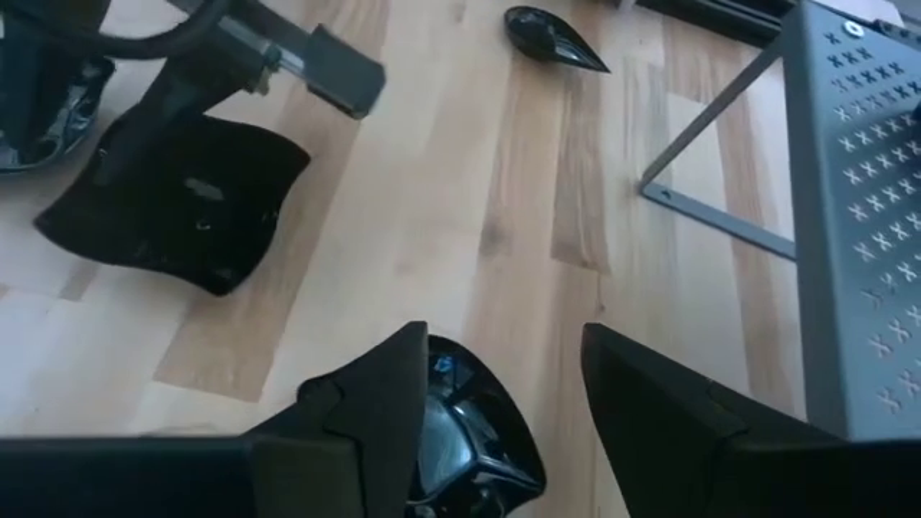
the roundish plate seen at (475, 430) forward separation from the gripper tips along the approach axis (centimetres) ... 7
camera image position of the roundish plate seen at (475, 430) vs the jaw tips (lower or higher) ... lower
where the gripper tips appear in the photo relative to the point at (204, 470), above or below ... above
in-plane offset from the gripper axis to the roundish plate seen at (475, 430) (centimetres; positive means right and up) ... [-1, -8]
